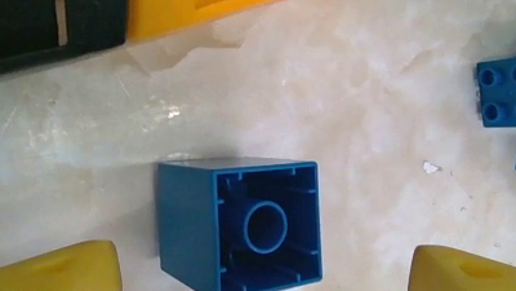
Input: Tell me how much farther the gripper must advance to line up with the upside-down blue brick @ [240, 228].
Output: 2.9 centimetres
